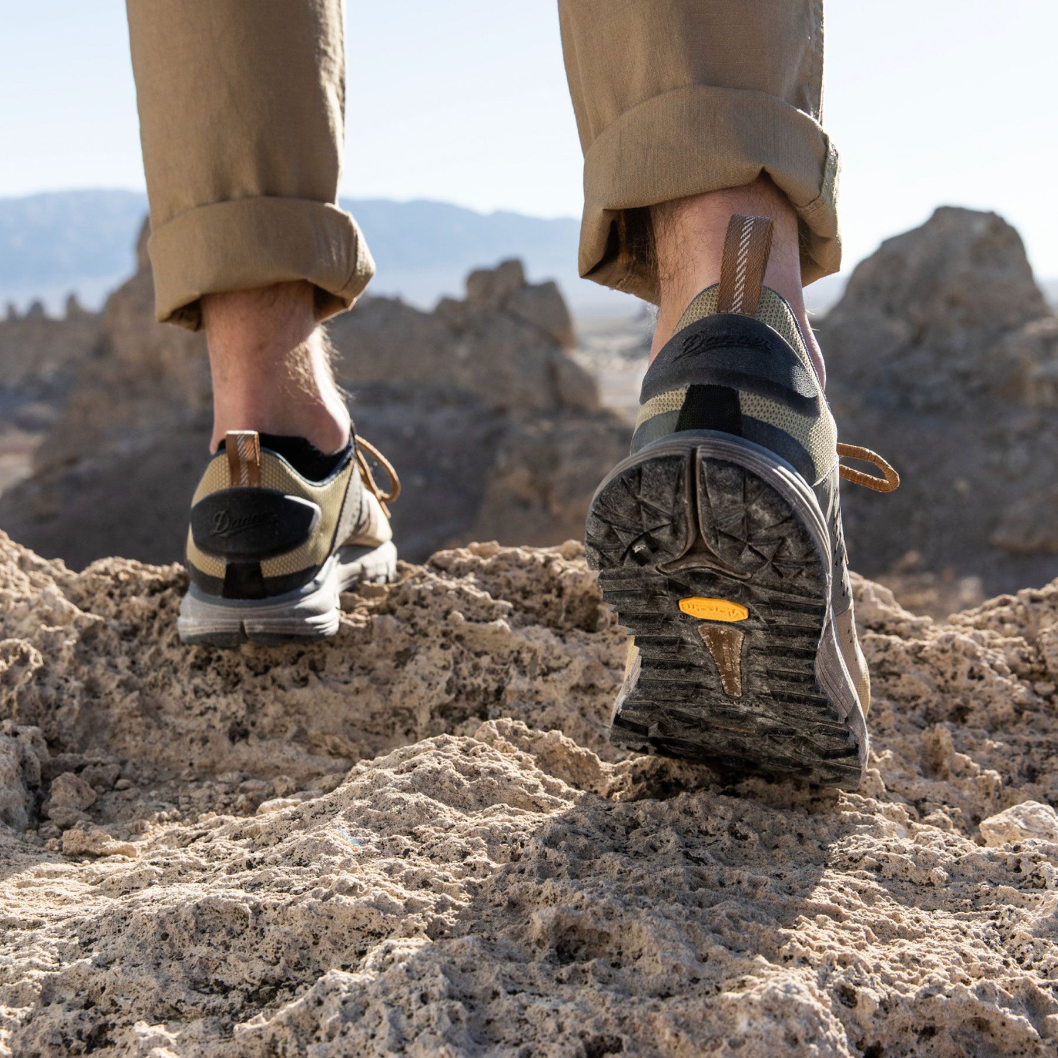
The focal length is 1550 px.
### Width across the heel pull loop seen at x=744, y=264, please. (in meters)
approx. 0.022 meters

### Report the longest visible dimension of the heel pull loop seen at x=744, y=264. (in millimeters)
approx. 48 millimeters

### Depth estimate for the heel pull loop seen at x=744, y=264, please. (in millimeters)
approx. 771 millimeters

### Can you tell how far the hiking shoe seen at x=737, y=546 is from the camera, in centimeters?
approx. 71.9 centimeters

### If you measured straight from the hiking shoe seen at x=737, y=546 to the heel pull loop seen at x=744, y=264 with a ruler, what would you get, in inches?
approx. 5.9 inches

